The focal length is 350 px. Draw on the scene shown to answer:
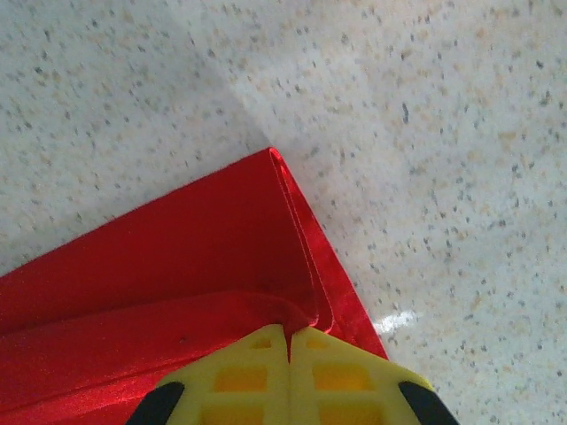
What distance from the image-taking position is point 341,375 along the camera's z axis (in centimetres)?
7.2

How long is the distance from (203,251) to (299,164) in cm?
5.8

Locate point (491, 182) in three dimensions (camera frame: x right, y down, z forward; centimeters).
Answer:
(9.1, -1.5, 15.1)

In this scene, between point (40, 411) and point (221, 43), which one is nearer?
point (221, 43)

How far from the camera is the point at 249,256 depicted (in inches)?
6.03

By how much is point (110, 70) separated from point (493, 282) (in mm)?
196

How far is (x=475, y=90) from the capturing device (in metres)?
0.15

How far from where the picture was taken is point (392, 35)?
14.4cm

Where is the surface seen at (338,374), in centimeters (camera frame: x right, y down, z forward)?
(1.1, 3.3, 7.1)

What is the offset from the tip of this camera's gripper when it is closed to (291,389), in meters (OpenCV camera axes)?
(0.000, -0.004, -0.031)

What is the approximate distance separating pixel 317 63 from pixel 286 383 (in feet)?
0.42

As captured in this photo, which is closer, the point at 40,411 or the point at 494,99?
the point at 494,99

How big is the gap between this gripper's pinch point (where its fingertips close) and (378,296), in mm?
80

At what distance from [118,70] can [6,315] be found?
12.8 cm

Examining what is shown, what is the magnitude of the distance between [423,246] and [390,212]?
0.02m

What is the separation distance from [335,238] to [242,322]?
5.5 cm

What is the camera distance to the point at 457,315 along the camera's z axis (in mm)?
161

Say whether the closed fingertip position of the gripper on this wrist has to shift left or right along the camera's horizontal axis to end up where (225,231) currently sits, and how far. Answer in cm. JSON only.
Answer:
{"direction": "left", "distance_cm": 2.8}

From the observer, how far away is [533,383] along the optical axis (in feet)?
0.54

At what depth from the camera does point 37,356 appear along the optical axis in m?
0.16

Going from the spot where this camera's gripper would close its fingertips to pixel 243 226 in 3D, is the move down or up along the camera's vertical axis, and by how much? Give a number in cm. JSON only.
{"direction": "up", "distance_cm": 3.0}

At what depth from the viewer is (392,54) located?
14.5 centimetres

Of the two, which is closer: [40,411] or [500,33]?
[500,33]

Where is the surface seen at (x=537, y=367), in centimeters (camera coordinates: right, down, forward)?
(12.0, 7.2, 16.3)

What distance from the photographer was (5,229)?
0.16 metres
